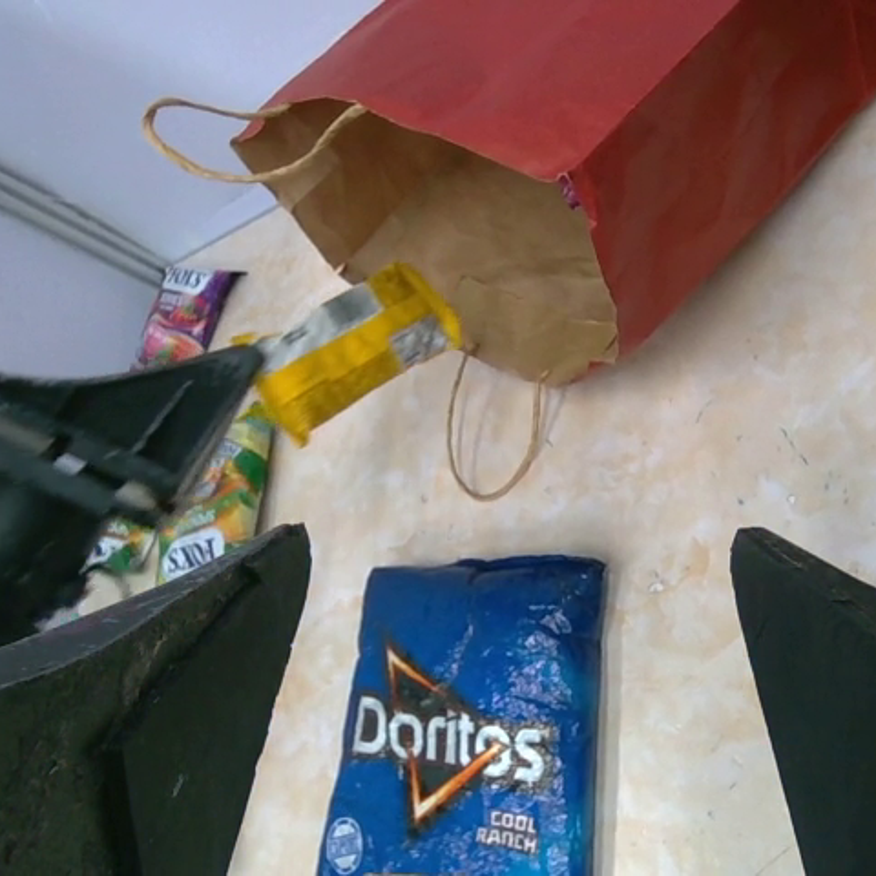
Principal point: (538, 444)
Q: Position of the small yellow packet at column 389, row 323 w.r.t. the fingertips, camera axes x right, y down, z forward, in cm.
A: [-7.6, -8.4, 23.3]
